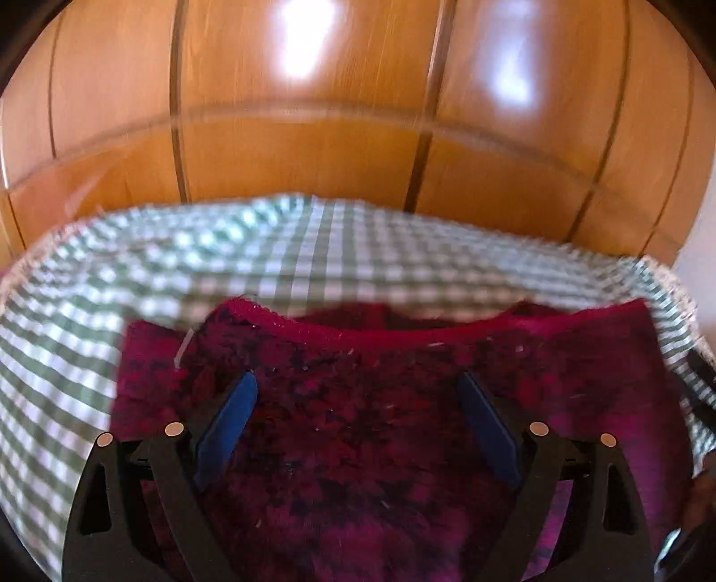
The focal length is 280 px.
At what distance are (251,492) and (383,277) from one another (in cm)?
20.8

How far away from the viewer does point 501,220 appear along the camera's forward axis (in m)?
0.43

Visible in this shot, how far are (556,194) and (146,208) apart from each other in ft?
2.35

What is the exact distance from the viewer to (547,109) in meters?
0.28

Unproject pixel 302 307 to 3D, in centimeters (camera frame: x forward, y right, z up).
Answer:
(21.7, -4.8, -0.6)

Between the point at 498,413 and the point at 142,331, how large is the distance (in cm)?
18.6

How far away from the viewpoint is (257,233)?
28.5 cm

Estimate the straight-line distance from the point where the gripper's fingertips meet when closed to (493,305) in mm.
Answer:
176

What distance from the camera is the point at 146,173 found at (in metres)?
0.29

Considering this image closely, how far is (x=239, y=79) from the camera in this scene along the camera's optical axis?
0.780ft

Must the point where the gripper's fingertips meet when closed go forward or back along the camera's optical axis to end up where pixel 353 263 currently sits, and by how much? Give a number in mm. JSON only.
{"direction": "forward", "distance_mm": 139}

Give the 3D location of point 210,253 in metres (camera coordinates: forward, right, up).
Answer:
(0.250, -0.155, 0.047)

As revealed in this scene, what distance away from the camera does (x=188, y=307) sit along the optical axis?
7.78 inches

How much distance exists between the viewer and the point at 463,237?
354 mm

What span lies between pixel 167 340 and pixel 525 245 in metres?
0.47

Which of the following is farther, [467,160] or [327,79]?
[467,160]

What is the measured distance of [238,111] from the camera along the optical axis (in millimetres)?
270

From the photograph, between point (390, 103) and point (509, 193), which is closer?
point (390, 103)

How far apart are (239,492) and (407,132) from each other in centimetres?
39.8

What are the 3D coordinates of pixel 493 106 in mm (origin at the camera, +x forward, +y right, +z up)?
(286, 185, 272)

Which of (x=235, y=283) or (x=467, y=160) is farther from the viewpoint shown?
(x=467, y=160)

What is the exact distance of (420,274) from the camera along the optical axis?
0.877 ft

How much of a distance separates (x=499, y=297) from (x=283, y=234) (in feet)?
0.79

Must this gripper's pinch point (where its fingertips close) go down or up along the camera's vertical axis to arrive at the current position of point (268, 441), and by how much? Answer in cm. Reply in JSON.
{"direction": "down", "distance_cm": 3.2}

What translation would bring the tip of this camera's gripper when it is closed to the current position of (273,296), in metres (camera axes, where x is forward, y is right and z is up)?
(0.091, -0.073, 0.037)
